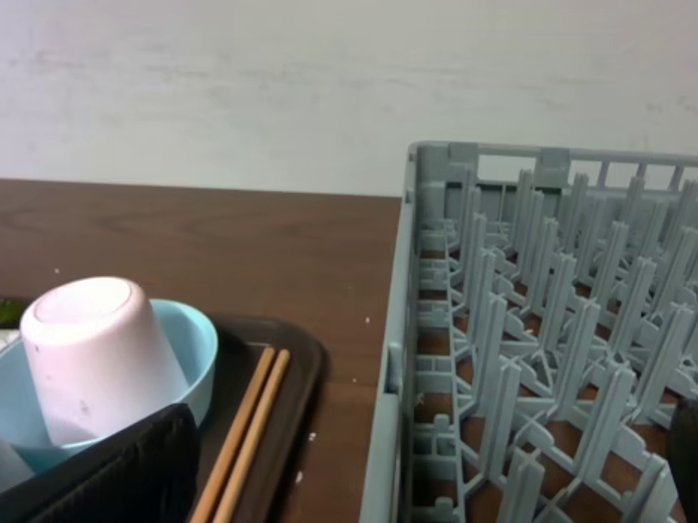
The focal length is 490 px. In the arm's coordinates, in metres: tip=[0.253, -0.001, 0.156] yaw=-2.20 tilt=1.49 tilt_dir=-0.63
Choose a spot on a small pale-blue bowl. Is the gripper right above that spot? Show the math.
Small pale-blue bowl: at (2, 404)
Spot straight below the gripper: below the image
Error right in the image ≈ -0.219 m
Error up in the image ≈ 0.118 m
Image right, in the arm's axes = (cos(yaw), sin(yaw)) = (cos(-2.20), sin(-2.20)) = (-0.589, -0.808)
Image up, in the arm's axes = (-sin(yaw), cos(yaw)) = (0.808, -0.589)
Move = error right × image right + error up × image up = -0.219 × (-0.589, -0.808) + 0.118 × (0.808, -0.589) = (0.224, 0.107) m
New position = tip + move = (0.253, -0.001) + (0.224, 0.107) = (0.477, 0.106) m
Length of the move = √(0.224² + 0.107²) = 0.248 m
Lined up (within 0.02 m)? 0.248 ≥ 0.02, so no
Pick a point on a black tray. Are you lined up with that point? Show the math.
Black tray: at (248, 333)
Spot straight below the gripper: below the image
Error right in the image ≈ -0.129 m
Error up in the image ≈ 0.229 m
Image right, in the arm's axes = (cos(yaw), sin(yaw)) = (cos(-2.20), sin(-2.20)) = (-0.589, -0.808)
Image up, in the arm's axes = (-sin(yaw), cos(yaw)) = (0.808, -0.589)
Move = error right × image right + error up × image up = -0.129 × (-0.589, -0.808) + 0.229 × (0.808, -0.589) = (0.261, -0.031) m
New position = tip + move = (0.253, -0.001) + (0.261, -0.031) = (0.514, -0.032) m
Length of the move = √(0.261² + (-0.031)²) = 0.263 m
Lined up (within 0.02 m)? 0.263 ≥ 0.02, so no
